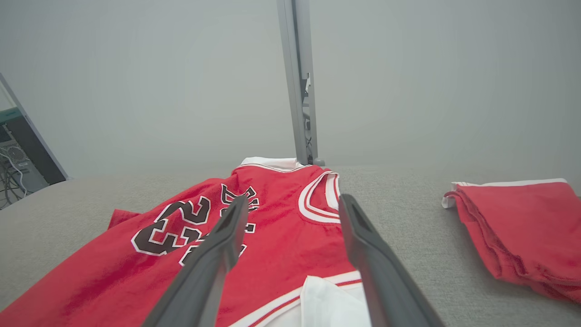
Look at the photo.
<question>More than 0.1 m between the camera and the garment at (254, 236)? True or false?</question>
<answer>True</answer>
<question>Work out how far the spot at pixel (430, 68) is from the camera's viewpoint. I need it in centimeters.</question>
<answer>55.3 cm</answer>
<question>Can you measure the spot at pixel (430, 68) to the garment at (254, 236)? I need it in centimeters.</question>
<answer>58.5 cm</answer>
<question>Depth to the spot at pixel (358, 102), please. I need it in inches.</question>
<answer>24.7 in</answer>
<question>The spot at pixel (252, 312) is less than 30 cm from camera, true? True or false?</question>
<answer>True</answer>
